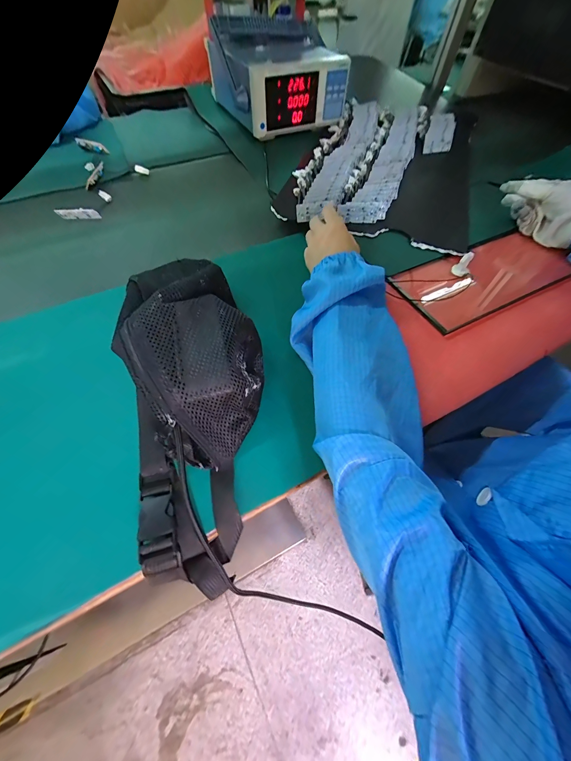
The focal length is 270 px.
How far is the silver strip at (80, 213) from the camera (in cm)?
46.9
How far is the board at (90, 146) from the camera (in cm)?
57.6
